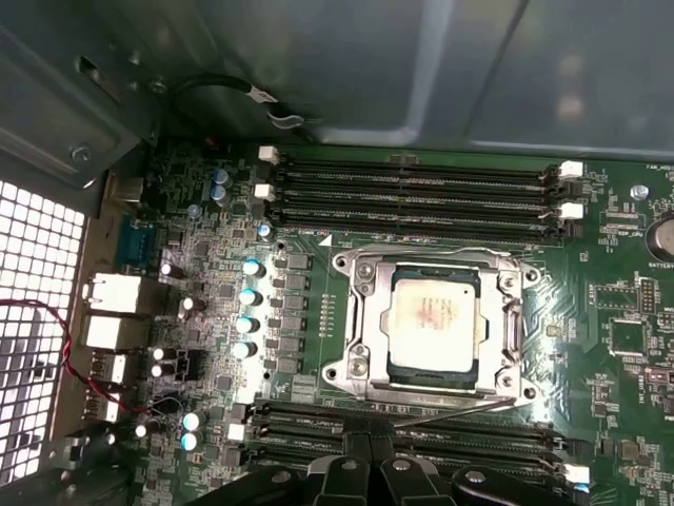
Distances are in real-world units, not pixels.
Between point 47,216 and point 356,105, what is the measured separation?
5.53 inches

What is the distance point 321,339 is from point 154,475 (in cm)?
10.7

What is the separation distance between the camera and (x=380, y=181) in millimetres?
216

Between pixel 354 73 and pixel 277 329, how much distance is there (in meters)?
0.124

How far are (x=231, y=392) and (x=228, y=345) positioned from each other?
2.3 cm

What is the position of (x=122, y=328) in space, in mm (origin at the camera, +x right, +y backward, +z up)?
(-99, -192, -32)

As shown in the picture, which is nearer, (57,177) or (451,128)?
(57,177)

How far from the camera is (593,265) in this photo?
0.668 feet

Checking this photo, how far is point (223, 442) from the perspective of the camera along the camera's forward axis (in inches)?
8.02

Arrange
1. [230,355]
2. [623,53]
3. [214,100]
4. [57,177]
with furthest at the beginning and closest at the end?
[230,355] → [214,100] → [57,177] → [623,53]

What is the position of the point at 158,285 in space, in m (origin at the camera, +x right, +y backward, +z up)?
(-0.090, -0.209, -0.013)

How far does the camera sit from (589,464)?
18.9cm

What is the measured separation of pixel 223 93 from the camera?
0.609ft

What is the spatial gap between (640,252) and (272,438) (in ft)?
0.661

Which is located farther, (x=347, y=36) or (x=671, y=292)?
(x=671, y=292)

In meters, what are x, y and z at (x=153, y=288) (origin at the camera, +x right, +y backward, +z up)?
(-0.091, -0.204, -0.015)

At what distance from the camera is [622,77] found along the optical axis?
0.497 feet

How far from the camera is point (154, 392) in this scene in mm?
211

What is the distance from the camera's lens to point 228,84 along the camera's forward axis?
17.5 centimetres

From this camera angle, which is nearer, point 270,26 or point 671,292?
point 270,26

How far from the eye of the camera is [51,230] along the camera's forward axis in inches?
6.70

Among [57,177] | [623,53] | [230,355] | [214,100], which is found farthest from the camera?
[230,355]

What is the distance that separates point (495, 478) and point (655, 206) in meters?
0.180
